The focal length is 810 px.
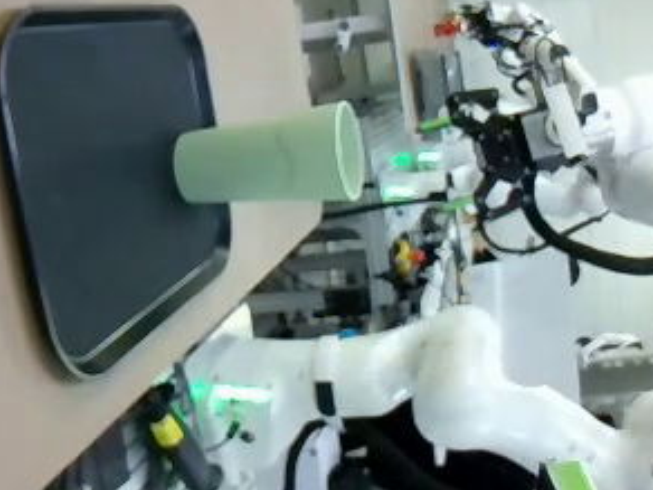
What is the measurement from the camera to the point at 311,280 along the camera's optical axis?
9.307ft

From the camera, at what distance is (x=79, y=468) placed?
2.521 ft

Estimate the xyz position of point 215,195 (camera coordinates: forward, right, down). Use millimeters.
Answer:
(734, -100, -44)

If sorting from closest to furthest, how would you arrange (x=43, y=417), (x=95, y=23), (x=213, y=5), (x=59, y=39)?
(x=43, y=417) → (x=59, y=39) → (x=95, y=23) → (x=213, y=5)

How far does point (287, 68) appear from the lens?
3.622ft

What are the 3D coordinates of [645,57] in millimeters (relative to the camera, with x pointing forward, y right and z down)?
(4949, 2094, -1198)

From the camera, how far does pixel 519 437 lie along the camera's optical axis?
1.004 m

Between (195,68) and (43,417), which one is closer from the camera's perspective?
(43,417)

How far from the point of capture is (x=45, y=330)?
523 mm

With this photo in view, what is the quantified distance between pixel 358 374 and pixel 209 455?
0.744 feet

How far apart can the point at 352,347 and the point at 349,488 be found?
1.612 metres

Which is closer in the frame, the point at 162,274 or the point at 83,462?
the point at 162,274

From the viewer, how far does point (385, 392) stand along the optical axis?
3.521ft

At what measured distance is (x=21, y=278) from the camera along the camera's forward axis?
502mm

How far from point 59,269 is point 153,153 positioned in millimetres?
185

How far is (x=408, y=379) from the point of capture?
1.076 metres

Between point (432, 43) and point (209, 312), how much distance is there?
2.005 m

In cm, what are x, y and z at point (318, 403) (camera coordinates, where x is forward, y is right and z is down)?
(109.4, -0.9, 21.6)

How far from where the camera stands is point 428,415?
1.020m

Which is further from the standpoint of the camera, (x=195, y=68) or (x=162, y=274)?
(x=195, y=68)

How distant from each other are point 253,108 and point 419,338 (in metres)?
0.385

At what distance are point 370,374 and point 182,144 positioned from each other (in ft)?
1.542

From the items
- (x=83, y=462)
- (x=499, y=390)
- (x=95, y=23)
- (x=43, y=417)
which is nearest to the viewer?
(x=43, y=417)
